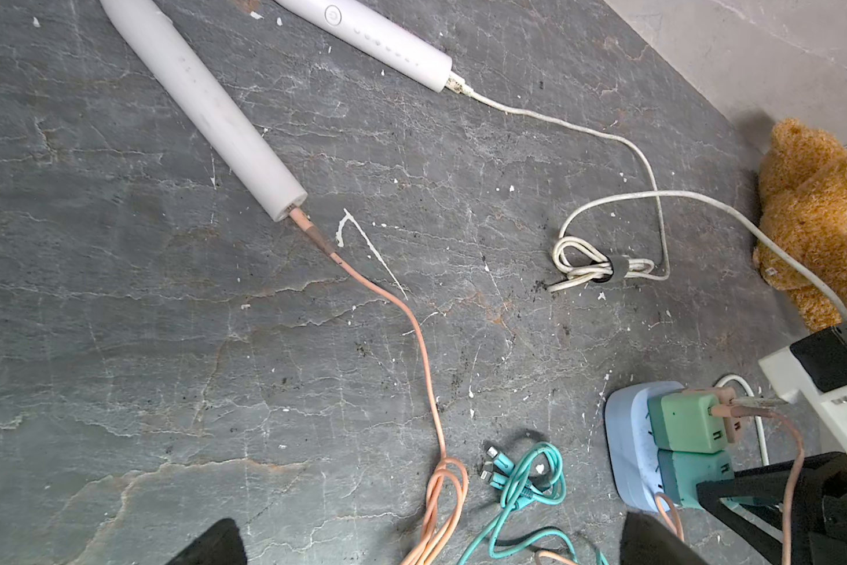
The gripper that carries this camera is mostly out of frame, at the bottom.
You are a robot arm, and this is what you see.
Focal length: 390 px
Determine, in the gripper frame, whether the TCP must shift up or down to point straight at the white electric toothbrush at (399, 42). up
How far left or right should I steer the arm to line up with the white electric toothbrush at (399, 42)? 2.5cm left
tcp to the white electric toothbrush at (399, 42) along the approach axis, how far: 26.5cm
